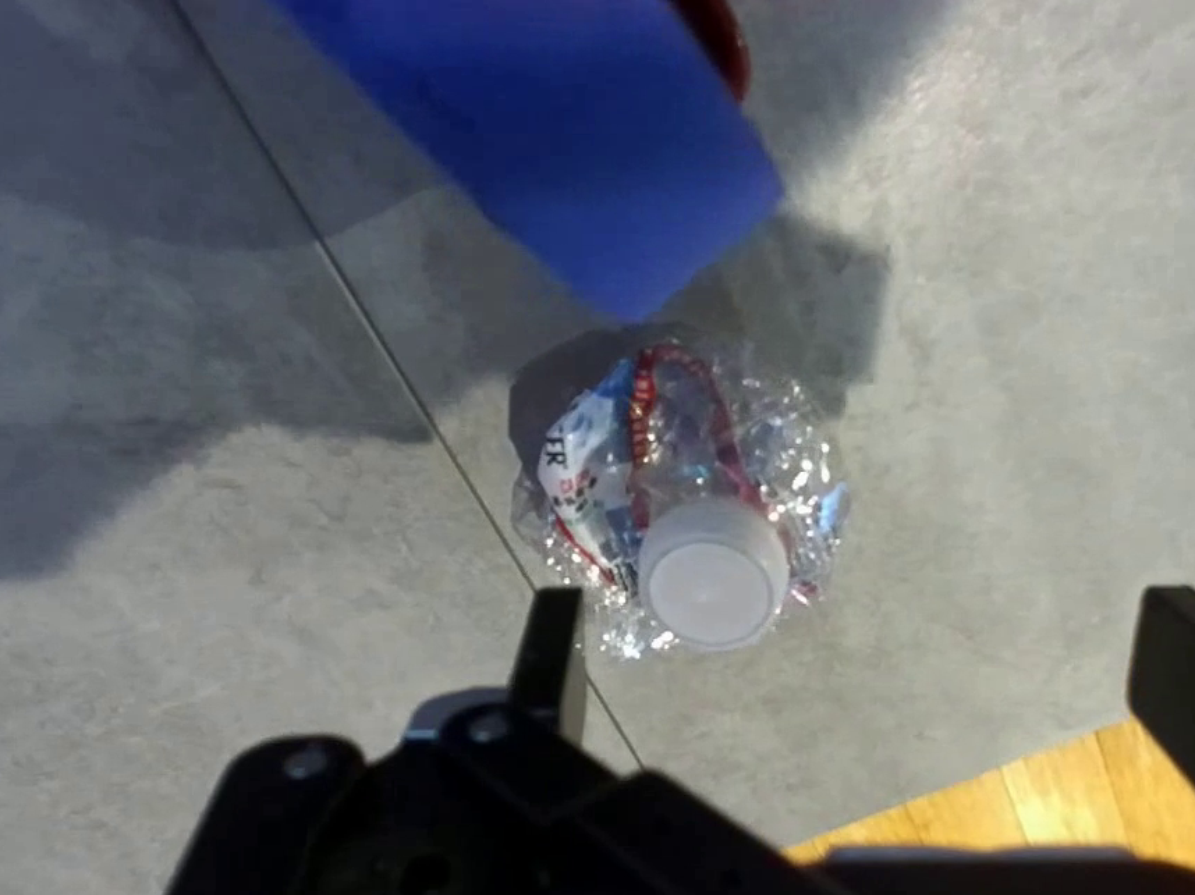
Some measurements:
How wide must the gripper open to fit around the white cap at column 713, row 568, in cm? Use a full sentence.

A grasp on the white cap at column 713, row 568 requires a jaw opening of about 2.8 centimetres.

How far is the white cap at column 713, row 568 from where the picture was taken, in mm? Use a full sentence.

Looking through the camera, the white cap at column 713, row 568 is about 190 millimetres away.

